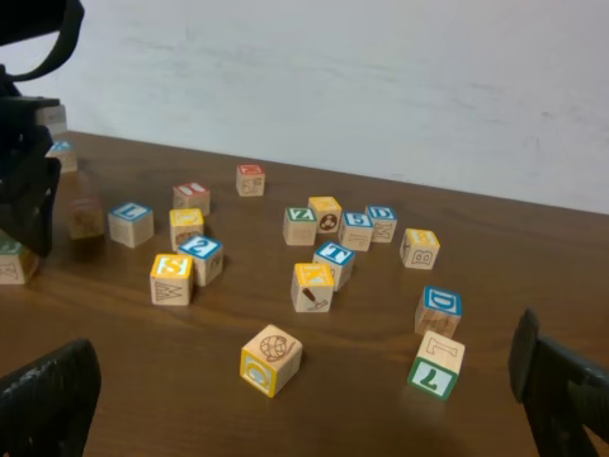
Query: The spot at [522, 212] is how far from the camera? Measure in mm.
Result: I'd say 584 millimeters.
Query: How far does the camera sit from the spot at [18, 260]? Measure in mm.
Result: Approximately 322 millimeters.
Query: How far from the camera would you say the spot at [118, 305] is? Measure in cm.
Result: About 32.9 centimeters.
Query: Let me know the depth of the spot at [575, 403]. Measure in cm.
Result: Looks like 7.7 centimeters.
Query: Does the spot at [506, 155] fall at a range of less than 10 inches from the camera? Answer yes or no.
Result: No
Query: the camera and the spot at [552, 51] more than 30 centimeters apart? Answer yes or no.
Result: Yes
